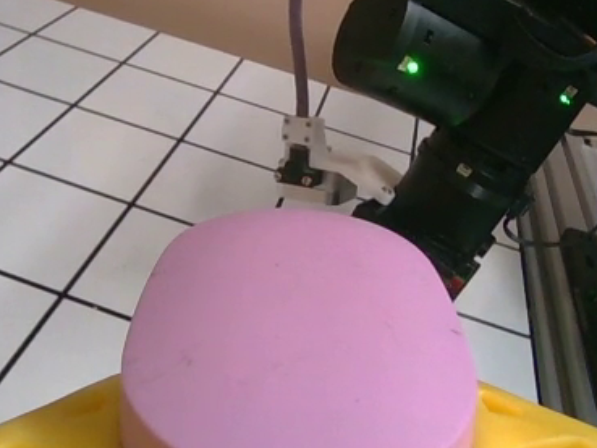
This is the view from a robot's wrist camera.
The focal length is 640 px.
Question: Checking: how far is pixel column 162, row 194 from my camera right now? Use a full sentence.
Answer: The image puts pixel column 162, row 194 at a depth of 48.0 cm.

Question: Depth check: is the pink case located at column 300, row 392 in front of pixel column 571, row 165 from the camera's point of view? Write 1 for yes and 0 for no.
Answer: 1

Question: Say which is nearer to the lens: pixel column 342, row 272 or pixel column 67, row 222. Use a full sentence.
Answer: Between pixel column 342, row 272 and pixel column 67, row 222, the one more in the foreground is pixel column 342, row 272.

